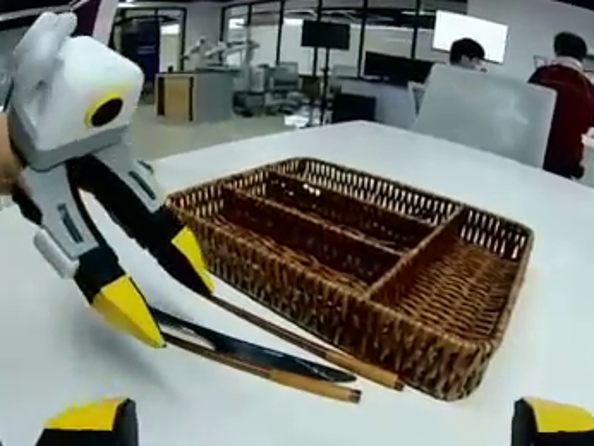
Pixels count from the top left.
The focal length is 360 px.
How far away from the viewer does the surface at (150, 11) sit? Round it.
5.24m
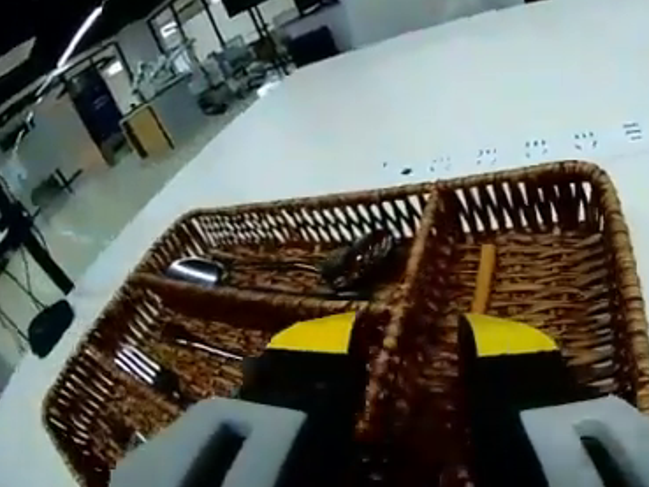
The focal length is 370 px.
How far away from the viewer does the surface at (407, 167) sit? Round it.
0.33m
